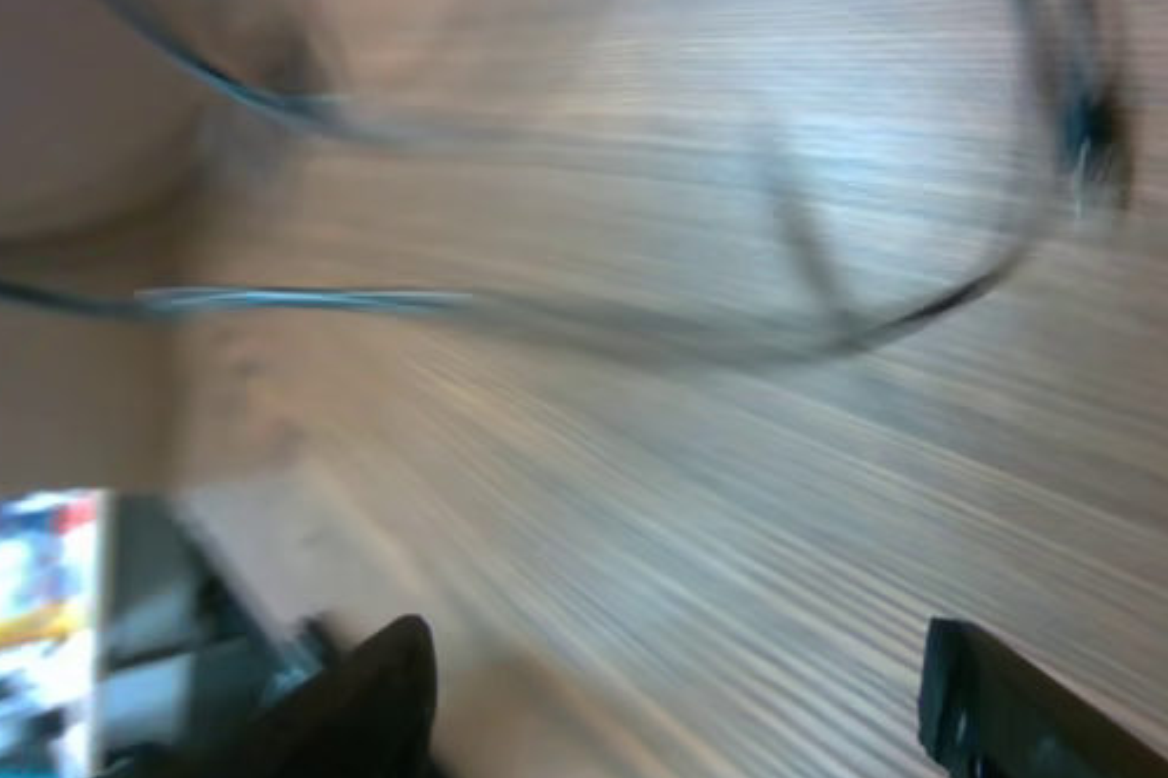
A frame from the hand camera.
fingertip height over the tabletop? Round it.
~15 cm
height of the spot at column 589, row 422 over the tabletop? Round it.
~0 cm
